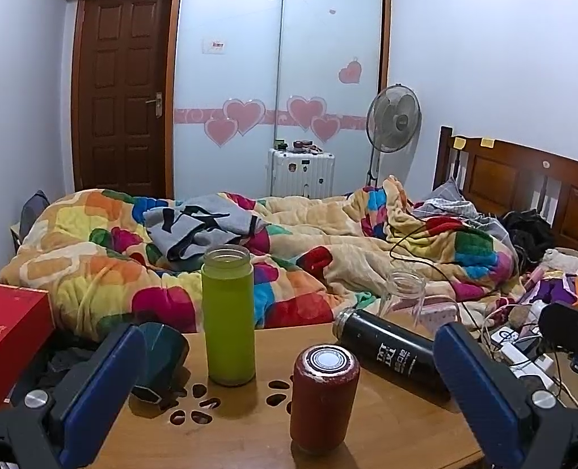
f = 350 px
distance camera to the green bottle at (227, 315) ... 40.1 centimetres
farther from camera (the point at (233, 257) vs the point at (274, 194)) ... the point at (274, 194)
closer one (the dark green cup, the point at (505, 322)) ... the dark green cup
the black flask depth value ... 45.3 centimetres
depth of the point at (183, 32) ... 200.5 centimetres
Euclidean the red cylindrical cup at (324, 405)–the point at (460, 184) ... 176.1 centimetres
